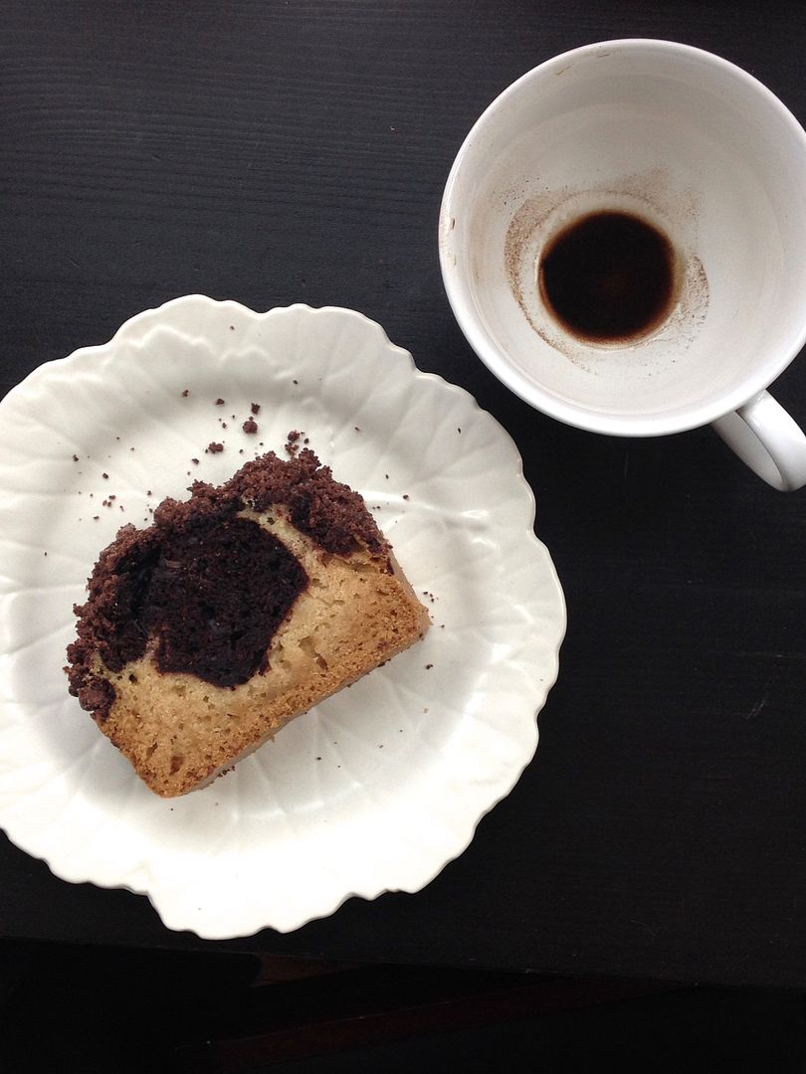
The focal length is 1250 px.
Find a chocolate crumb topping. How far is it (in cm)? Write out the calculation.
Pixel: (212, 577)
Opposite edges: (70, 673), (347, 486)
Span in the image = sqrt((347 - 70)**2 + (673 - 486)**2) = 334 px
True span ~ 9.3 cm
Distance from the camera = focal length * true span / span in the image = 1250 * 9.3 / 334 = 34.8 cm
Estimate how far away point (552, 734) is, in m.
0.372
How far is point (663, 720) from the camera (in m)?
0.372
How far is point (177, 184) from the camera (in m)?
0.365
